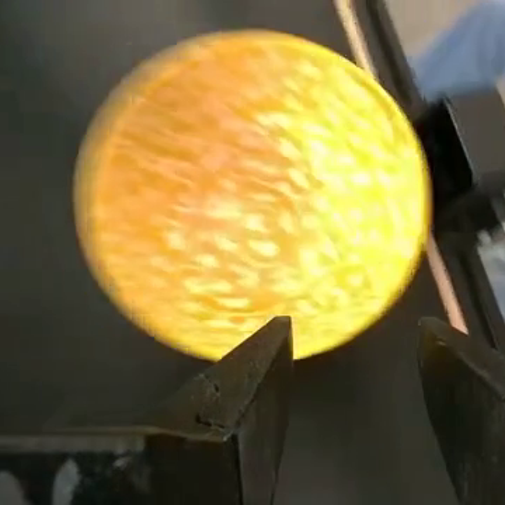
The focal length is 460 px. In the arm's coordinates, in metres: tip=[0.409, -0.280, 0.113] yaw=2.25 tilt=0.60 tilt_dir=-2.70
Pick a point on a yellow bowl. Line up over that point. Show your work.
Yellow bowl: at (248, 190)
Going straight down, the gripper lands at: (323, 345)
Gap right in the image ≈ -0.027 m
Gap up in the image ≈ 0.073 m
Image right, in the arm's axes = (cos(yaw), sin(yaw)) = (cos(2.25), sin(2.25)) = (-0.628, 0.778)
Image up, in the arm's axes = (-sin(yaw), cos(yaw)) = (-0.778, -0.628)
Move = gap right × image right + gap up × image up = -0.027 × (-0.628, 0.778) + 0.073 × (-0.778, -0.628) = (-0.040, -0.067) m
Target = tip + move = (0.409, -0.280) + (-0.040, -0.067) = (0.369, -0.347) m
Distance to move = √((-0.040)² + (-0.067)²) = 0.078 m
Already lined up (within 0.02 m)? 0.078 ≥ 0.02, so no
